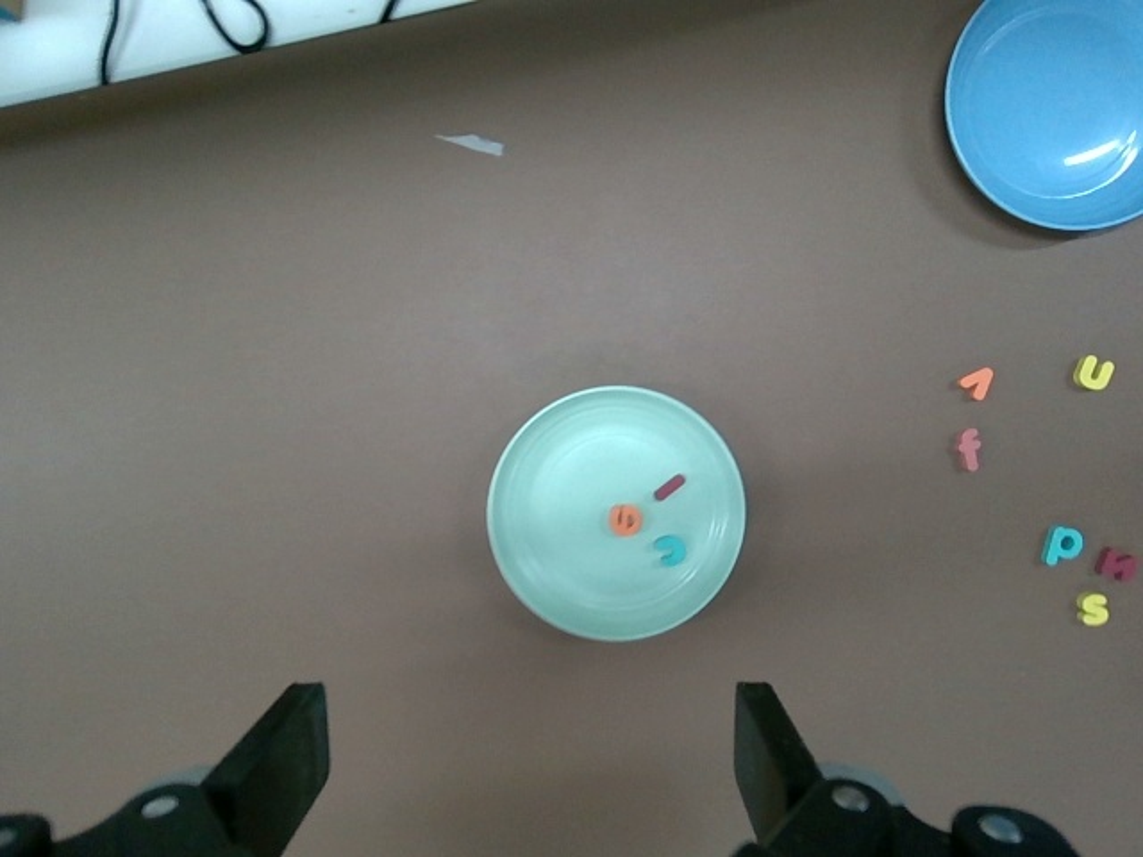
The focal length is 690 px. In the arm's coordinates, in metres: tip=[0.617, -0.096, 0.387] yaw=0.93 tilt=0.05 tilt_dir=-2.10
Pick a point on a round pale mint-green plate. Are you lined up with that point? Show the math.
Round pale mint-green plate: at (600, 447)
Where the gripper would land: (588, 469)
Error right in the picture ≈ 0.010 m
Error up in the picture ≈ 0.017 m
Picture right, in the arm's axes = (cos(yaw), sin(yaw)) = (cos(0.93), sin(0.93)) = (0.598, 0.802)
Picture up, in the arm's axes = (-sin(yaw), cos(yaw)) = (-0.802, 0.598)
Move = error right × picture right + error up × picture up = 0.010 × (0.598, 0.802) + 0.017 × (-0.802, 0.598) = (-0.008, 0.018) m
Goal = tip + move = (0.617, -0.096) + (-0.008, 0.018) = (0.609, -0.078) m
Length of the move = √((-0.008)² + 0.018²) = 0.01970 m
Lined up (within 0.02 m)? 0.01970 < 0.02, so yes
